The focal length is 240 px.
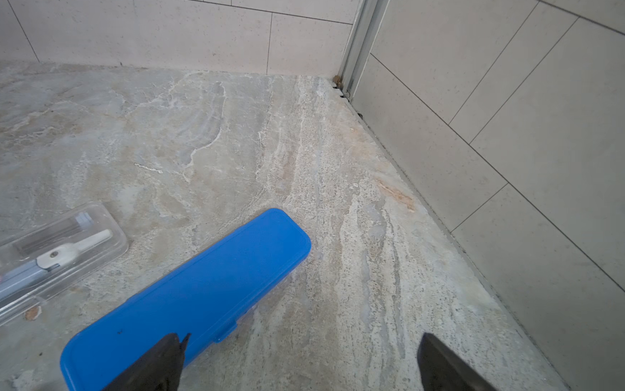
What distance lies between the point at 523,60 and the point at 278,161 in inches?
10.28

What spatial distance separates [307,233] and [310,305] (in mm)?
60

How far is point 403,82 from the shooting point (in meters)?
0.381

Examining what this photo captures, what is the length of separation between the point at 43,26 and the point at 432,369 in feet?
1.634

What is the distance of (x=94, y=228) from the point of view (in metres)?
0.161

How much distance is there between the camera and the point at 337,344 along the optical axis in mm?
168

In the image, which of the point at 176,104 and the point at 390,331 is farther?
the point at 176,104

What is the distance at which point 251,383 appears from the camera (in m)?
0.141

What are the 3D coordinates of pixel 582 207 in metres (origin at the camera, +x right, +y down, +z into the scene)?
(0.235, 0.010, 0.225)

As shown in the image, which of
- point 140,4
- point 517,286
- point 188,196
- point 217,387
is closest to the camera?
point 217,387

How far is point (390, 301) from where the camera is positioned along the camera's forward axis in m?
0.199

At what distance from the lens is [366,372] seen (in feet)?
0.530

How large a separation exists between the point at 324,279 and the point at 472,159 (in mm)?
236

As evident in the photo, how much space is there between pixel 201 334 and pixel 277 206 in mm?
121

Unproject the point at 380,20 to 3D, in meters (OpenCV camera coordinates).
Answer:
(0.108, -0.265, 0.407)

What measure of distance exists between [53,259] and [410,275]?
0.871 ft

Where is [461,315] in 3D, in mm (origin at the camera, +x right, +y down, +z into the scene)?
(124, 94, 208)

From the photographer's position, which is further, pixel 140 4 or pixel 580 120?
pixel 140 4

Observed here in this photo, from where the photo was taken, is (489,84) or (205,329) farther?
(489,84)

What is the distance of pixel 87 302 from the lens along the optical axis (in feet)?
0.476

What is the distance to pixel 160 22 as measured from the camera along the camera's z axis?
0.327m

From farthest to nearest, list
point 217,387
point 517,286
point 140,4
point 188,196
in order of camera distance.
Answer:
point 140,4 → point 517,286 → point 188,196 → point 217,387

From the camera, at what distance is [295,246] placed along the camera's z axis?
190 millimetres
